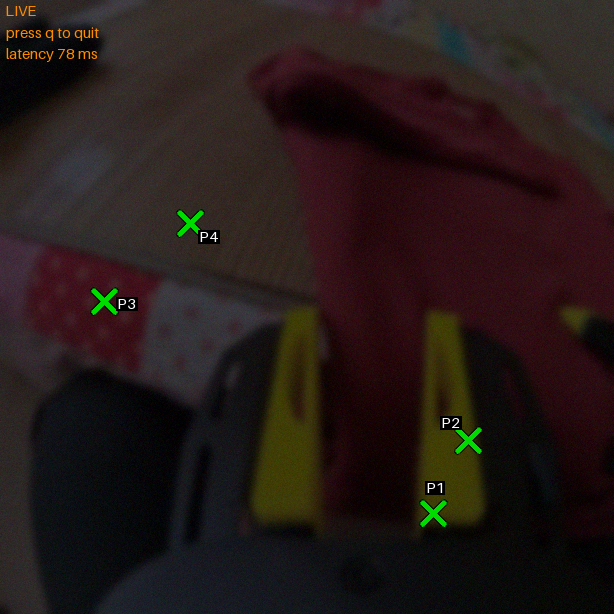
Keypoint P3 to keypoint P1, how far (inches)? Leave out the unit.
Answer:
8.5
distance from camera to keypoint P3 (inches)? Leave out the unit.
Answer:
7.7
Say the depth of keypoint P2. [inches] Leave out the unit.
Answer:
2.7
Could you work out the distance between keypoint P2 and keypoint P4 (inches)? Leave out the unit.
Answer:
8.6
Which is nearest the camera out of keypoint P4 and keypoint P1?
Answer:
keypoint P1
